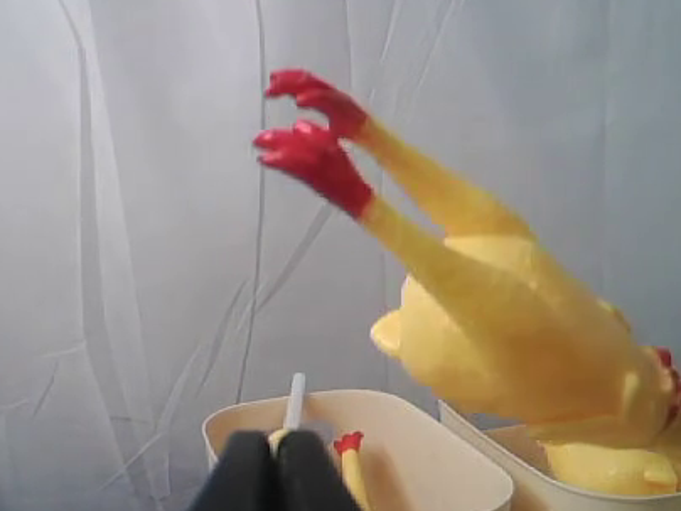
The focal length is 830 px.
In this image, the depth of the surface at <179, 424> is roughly 837 mm.
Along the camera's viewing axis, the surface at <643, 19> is 871 mm out.
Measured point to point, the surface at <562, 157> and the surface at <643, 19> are 154 mm apart.
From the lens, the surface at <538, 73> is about 855 mm away.
